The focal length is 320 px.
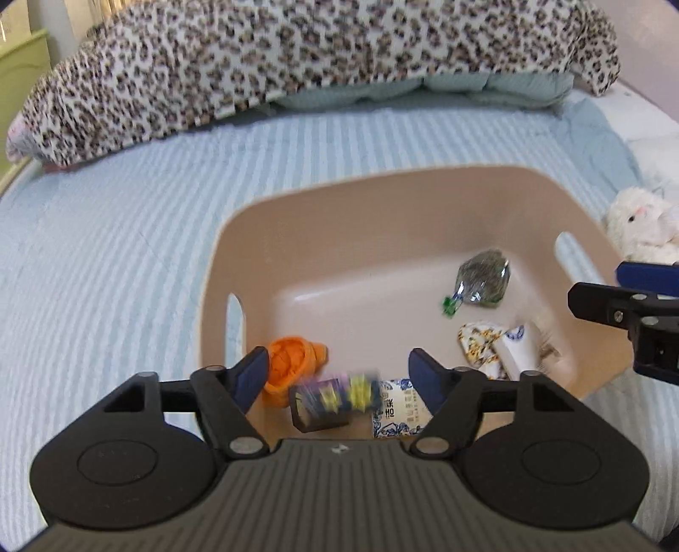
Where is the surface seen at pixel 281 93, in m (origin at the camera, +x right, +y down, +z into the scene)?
(-0.105, -0.321, 0.483)

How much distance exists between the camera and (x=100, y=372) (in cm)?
24.8

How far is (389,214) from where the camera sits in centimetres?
26.3

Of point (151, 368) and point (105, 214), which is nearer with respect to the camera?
point (151, 368)

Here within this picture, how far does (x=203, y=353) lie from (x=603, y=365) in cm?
27.5

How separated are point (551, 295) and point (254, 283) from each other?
0.275 meters

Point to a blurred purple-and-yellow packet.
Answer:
[335,397]

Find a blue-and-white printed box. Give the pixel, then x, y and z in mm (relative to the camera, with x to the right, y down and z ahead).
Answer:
(396,414), at (40, 98, 208)

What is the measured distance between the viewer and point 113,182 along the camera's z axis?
1.490 feet

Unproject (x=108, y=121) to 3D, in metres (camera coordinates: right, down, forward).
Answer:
(-0.471, -0.315, 0.456)

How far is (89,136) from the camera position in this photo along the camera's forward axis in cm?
46.7

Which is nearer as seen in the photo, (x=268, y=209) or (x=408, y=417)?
(x=408, y=417)

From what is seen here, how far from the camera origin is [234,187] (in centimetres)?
40.5

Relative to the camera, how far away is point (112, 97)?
1.410 feet

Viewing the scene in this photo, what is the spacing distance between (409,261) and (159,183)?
0.400 meters

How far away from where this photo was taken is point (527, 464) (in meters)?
0.047

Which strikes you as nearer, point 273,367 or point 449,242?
point 273,367

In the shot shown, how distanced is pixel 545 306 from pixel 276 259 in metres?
0.262

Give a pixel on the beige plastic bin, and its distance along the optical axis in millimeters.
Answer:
[424,204], 260 millimeters

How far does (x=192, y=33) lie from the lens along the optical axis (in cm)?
37.9
